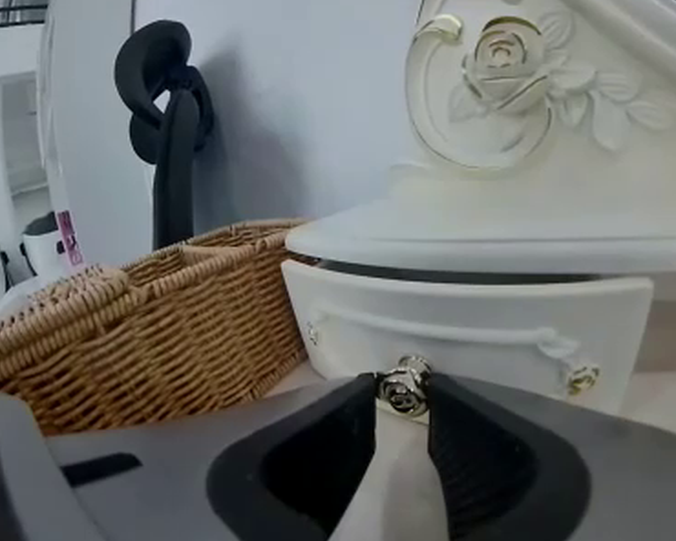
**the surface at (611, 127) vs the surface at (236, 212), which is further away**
surface at (236, 212)

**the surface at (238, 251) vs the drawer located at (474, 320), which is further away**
surface at (238, 251)

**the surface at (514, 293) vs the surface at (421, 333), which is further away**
surface at (421, 333)

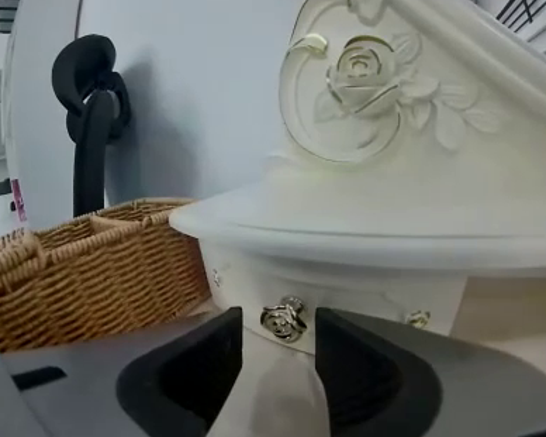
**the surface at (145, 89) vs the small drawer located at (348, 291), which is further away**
surface at (145, 89)

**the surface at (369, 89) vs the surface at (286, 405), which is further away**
surface at (369, 89)

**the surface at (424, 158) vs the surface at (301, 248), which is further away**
surface at (424, 158)

